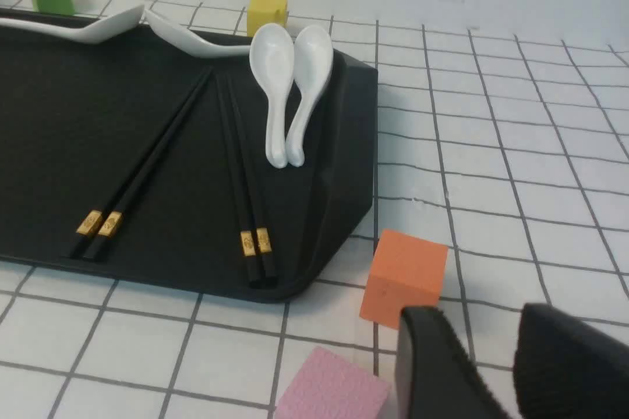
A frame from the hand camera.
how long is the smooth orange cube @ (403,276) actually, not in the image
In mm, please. 49
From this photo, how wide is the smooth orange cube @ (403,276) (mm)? 35
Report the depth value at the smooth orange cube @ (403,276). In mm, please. 264
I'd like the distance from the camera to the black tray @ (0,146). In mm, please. 372
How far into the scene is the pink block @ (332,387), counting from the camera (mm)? 222
